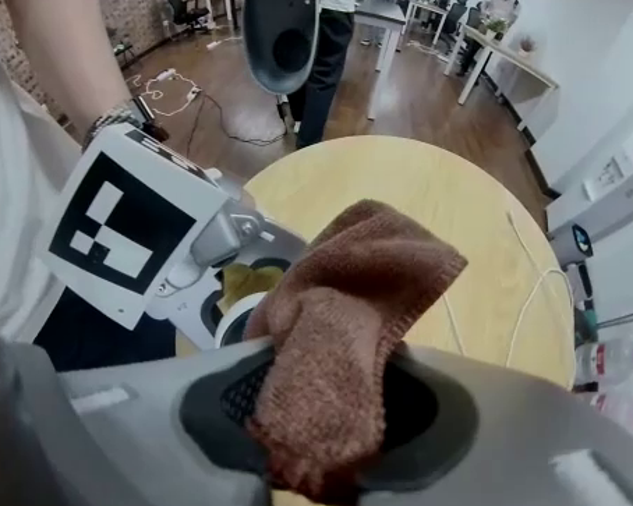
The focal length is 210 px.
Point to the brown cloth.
345,325

